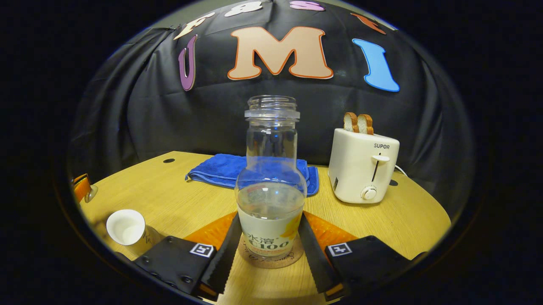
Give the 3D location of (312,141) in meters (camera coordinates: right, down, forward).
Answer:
(0.132, -0.054, 0.434)

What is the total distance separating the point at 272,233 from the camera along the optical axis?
96mm

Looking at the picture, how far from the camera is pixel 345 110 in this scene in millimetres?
367

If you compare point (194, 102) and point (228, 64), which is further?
point (194, 102)

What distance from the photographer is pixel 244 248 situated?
0.133 meters

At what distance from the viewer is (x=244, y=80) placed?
1.312ft

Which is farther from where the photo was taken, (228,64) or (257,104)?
(228,64)

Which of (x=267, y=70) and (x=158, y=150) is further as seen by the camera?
(x=158, y=150)

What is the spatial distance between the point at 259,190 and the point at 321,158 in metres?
0.401

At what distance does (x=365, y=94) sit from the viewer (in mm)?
325

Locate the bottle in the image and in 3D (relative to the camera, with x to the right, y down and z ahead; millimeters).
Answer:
[271, 186], at (0, 25, 94)

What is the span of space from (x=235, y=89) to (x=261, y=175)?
0.450 metres

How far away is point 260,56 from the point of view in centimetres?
34.9

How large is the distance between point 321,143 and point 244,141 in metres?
0.276

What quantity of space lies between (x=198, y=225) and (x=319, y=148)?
41.8 cm

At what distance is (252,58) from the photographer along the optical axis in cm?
35.7

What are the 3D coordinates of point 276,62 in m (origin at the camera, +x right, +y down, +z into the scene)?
(0.015, -0.350, 0.351)

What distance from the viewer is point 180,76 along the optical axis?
0.426 m
